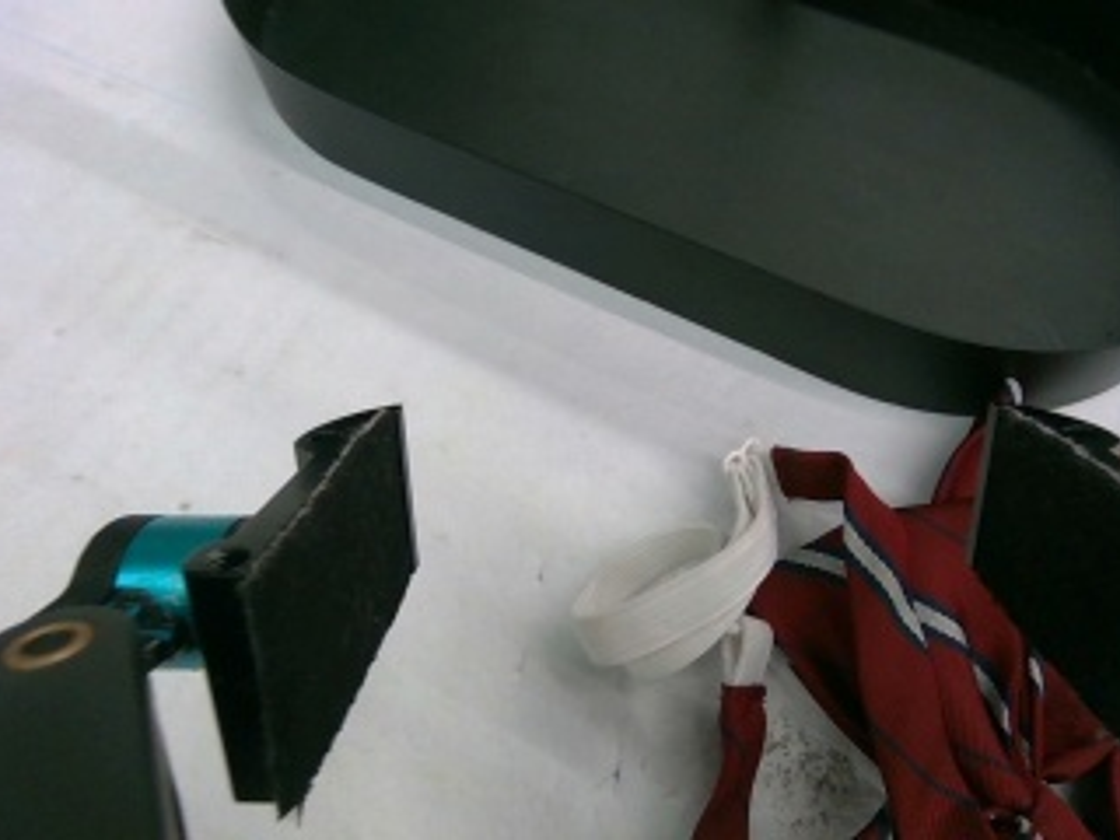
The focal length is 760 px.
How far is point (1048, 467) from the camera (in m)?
0.086
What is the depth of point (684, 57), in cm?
24.1
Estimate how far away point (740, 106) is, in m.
0.231
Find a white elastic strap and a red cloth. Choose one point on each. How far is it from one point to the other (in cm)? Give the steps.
White elastic strap: at (659, 603), depth ≈ 13.3 cm
Red cloth: at (918, 666), depth ≈ 13.4 cm
Gap across the image ≈ 4.7 cm
Depth gap = 13.4 − 13.3 = 0.1 cm
Straight-line distance = √(gap across the image² + depth gap²) = √(4.7² + 0.1²) = 4.7 cm
